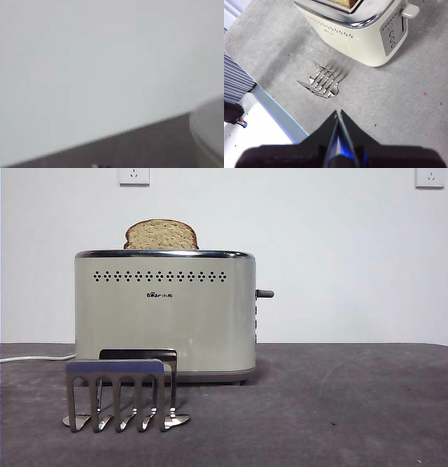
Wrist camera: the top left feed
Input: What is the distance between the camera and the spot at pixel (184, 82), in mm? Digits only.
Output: 825
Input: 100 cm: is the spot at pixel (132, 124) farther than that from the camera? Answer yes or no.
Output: No.
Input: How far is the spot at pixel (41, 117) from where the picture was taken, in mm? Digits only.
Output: 788
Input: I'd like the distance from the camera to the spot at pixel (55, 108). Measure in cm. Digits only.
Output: 79
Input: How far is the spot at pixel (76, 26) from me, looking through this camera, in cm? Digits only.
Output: 76
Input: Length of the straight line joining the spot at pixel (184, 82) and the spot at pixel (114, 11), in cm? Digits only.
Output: 22
